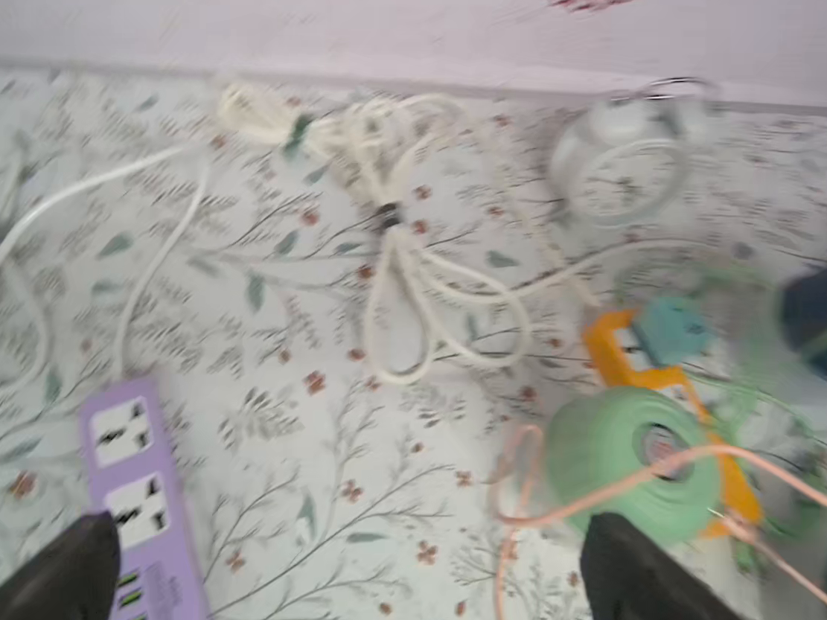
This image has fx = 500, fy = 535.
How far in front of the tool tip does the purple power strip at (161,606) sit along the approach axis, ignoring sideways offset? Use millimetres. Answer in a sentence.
Moving straight along its axis, the tool tip reaches the level of the purple power strip at (161,606) after 107 millimetres.

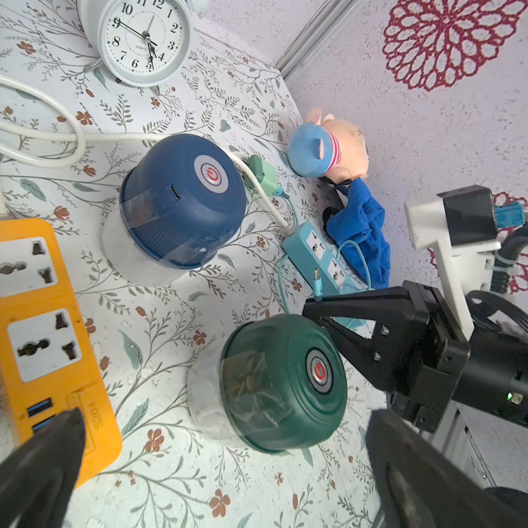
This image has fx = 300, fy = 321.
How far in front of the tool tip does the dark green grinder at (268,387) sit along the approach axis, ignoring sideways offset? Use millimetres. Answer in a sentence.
Moving straight along its axis, the tool tip reaches the level of the dark green grinder at (268,387) after 73 millimetres.

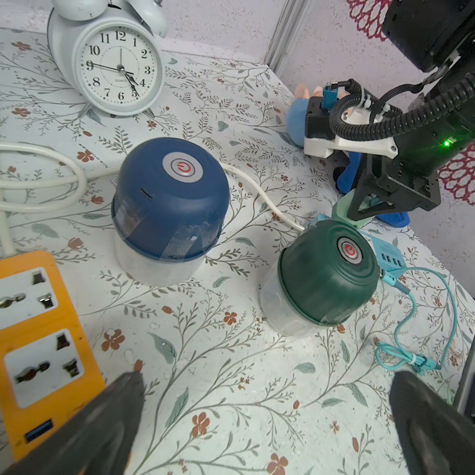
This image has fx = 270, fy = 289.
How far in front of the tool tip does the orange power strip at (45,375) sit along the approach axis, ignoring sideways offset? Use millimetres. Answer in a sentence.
Moving straight along its axis, the tool tip reaches the level of the orange power strip at (45,375) after 50 millimetres.

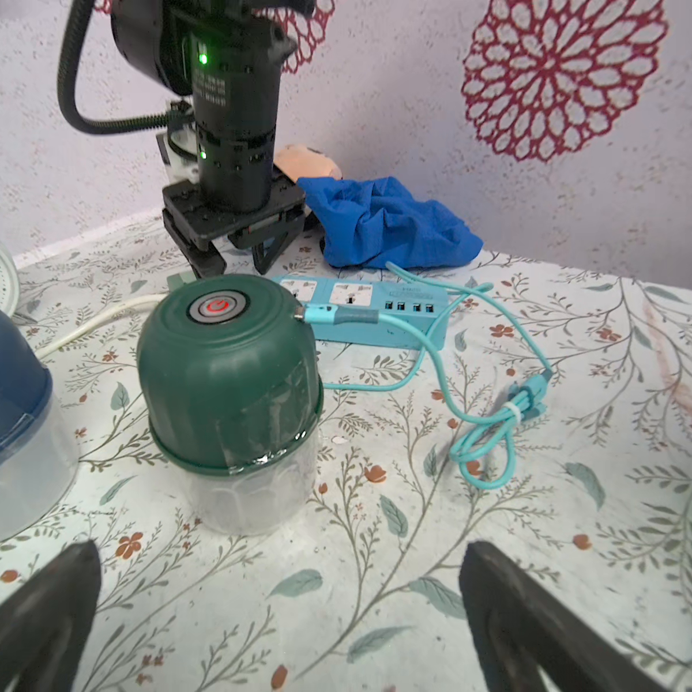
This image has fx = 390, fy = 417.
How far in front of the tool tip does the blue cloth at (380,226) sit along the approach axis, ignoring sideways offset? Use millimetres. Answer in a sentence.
Moving straight along its axis, the tool tip reaches the level of the blue cloth at (380,226) after 354 millimetres.

